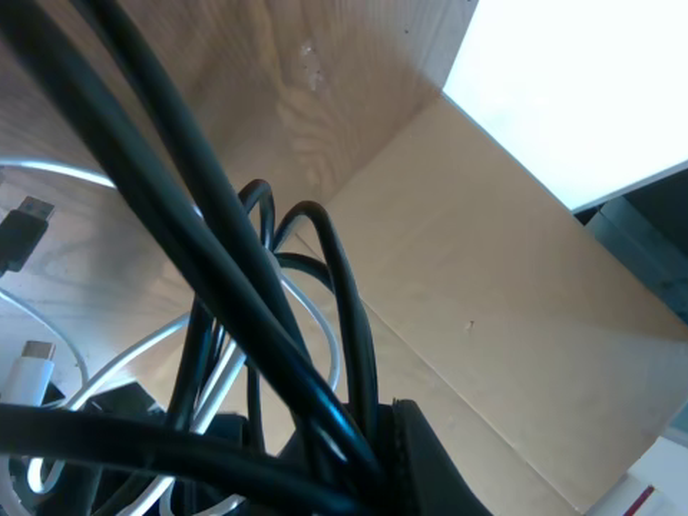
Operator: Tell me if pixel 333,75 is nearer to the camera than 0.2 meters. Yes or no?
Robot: No
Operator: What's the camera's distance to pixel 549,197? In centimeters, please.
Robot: 89.6 centimeters
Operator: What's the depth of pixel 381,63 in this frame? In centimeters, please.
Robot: 55.0 centimeters
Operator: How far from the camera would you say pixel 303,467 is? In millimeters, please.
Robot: 68 millimeters
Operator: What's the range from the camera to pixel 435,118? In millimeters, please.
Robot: 916 millimeters
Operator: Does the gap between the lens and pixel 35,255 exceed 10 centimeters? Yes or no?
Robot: Yes
